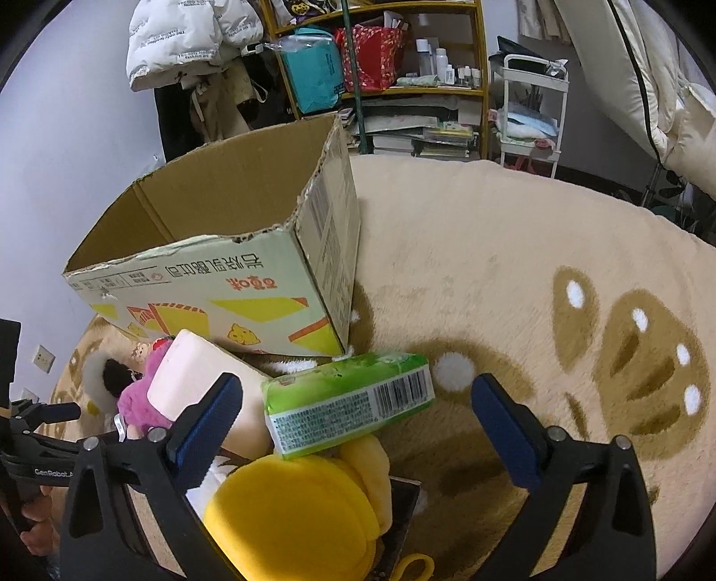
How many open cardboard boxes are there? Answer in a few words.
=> Just one box
Between pixel column 526, row 241 and the teal bag seen at column 310, row 72, which is nearer the lens?
=> pixel column 526, row 241
which one is more distant the green tissue pack seen at column 347, row 402 or the wooden shelf seen at column 481, row 85
=> the wooden shelf
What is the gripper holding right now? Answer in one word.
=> Nothing
What's the camera's distance to the white cart seen at column 532, row 111? In cm, please.
=> about 62.2 centimetres
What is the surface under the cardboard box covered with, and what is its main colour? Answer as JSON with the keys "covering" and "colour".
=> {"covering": "fuzzy blanket", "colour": "beige"}
